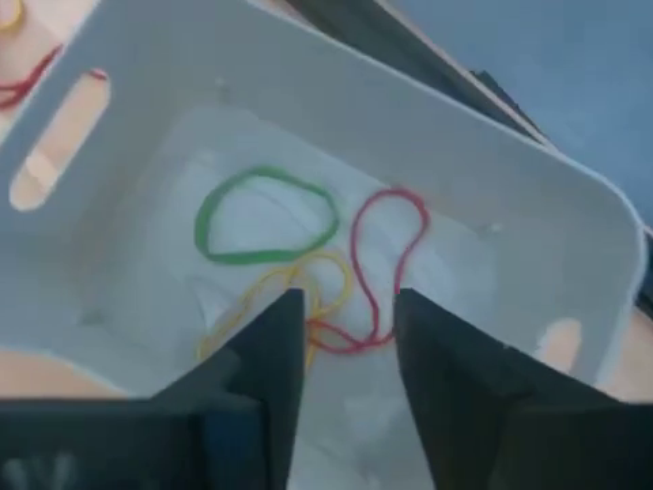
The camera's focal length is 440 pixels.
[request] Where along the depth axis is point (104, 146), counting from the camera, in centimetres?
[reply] That's 17.1 centimetres.
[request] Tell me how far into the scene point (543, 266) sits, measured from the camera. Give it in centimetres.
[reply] Maybe 18.0 centimetres.
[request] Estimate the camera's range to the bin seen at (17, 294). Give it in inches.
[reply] That's 5.7 inches.
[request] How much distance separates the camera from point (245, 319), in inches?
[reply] Close to 8.0 inches.
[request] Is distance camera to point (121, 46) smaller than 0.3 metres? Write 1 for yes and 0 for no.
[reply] 1
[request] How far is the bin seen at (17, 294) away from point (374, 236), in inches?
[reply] About 5.9 inches.
